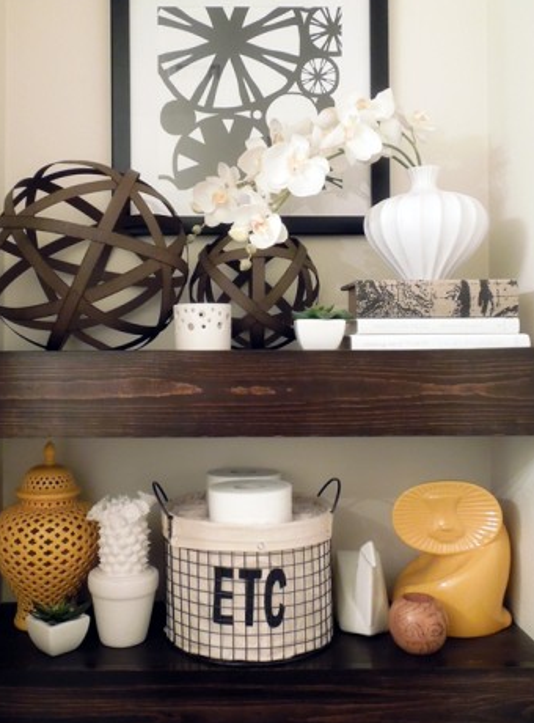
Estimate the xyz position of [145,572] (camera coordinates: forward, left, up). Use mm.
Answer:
(950, 172, -298)

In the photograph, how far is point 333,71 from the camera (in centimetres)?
109

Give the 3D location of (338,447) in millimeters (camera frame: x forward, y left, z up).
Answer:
(1118, -118, -141)

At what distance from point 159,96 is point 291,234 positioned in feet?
1.04

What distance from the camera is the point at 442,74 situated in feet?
3.63

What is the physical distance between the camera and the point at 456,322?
2.91ft

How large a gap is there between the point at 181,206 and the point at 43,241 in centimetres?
23

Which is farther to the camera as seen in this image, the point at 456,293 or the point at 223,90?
the point at 223,90

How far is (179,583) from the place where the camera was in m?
0.93

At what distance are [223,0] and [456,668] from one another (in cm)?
106

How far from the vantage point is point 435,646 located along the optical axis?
930 mm

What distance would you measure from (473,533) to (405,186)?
0.56 metres

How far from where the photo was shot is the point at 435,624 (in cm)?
93

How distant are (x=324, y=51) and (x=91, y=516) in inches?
32.4

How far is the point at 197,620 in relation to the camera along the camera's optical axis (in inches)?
35.9

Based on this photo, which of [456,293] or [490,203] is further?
[490,203]

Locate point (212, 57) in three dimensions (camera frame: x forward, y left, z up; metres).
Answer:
(1.09, 0.09, 0.50)

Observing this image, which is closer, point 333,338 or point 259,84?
point 333,338

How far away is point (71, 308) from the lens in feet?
2.83

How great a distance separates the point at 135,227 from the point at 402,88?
1.65 feet

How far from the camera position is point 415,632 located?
0.93 metres
